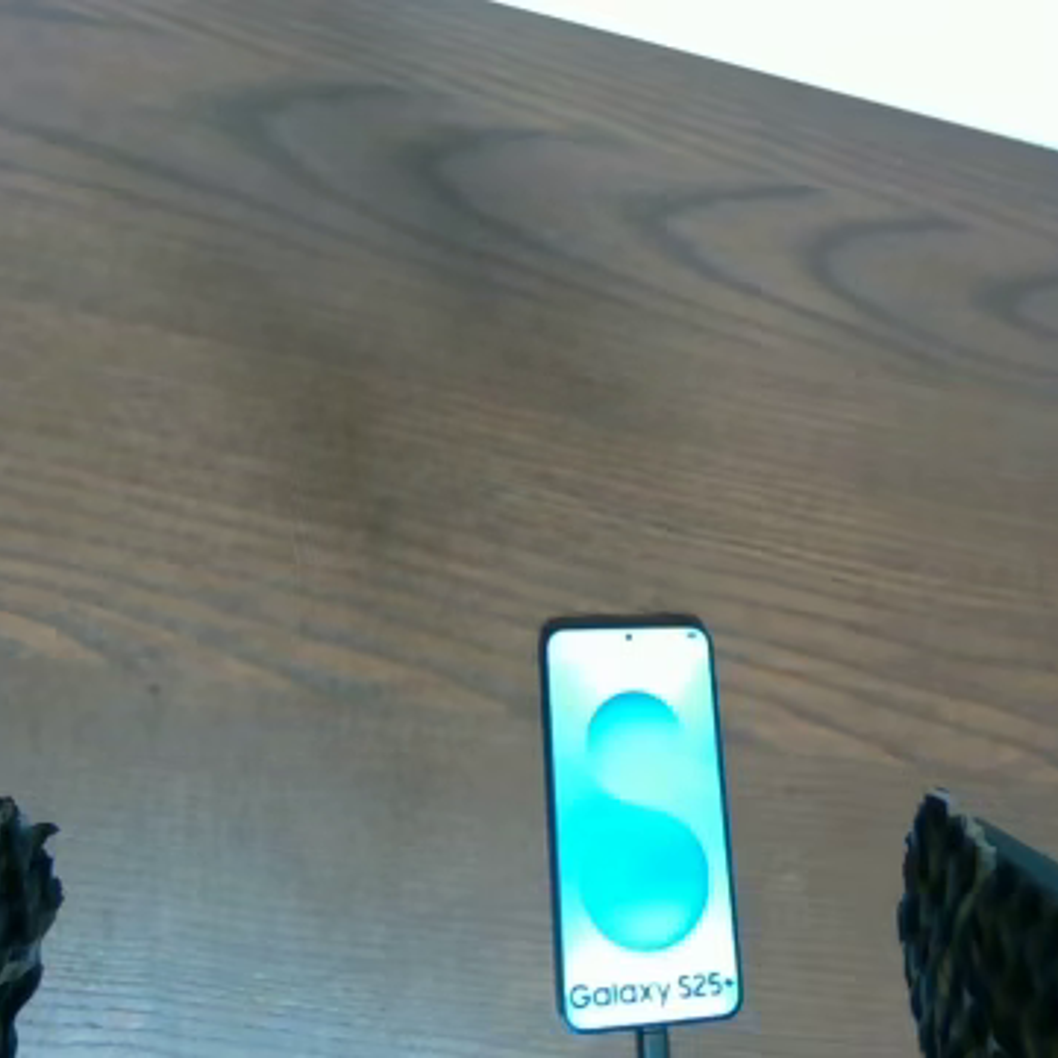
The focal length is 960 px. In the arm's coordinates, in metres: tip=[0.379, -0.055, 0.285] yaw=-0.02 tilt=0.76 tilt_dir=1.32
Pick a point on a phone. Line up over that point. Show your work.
Phone: pixel (645, 927)
Spot straight below the gripper: (313, 818)
Error right in the image ≈ 0.133 m
Error up in the image ≈ -0.040 m
Image right, in the arm's axes = (cos(yaw), sin(yaw)) = (cos(-0.02), sin(-0.02)) = (1.000, -0.020)
Image up, in the arm's axes = (-sin(yaw), cos(yaw)) = (0.020, 1.000)
Move = error right × image right + error up × image up = 0.133 × (1.000, -0.020) + (-0.040) × (0.020, 1.000) = (0.132, -0.043) m
Goal = tip + move = (0.379, -0.055) + (0.132, -0.043) = (0.511, -0.098) m
Distance to move = √(0.132² + (-0.043)²) = 0.139 m
Lined up to begin with (within 0.02 m)? 0.139 ≥ 0.02, so no
